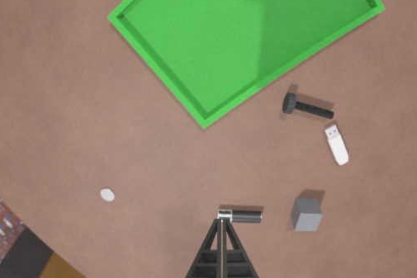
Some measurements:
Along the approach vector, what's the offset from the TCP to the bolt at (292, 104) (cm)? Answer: Around 9.8 centimetres.
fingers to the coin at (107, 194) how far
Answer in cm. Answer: Around 19.5 centimetres.
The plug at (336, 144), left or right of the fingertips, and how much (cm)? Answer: 11.7 centimetres to the right.
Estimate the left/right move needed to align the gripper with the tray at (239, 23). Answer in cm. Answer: 1.5 centimetres to the right.
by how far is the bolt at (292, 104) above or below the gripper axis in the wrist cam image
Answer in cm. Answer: 4.2 centimetres up.
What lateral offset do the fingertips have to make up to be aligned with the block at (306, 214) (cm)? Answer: 9.2 centimetres to the right.
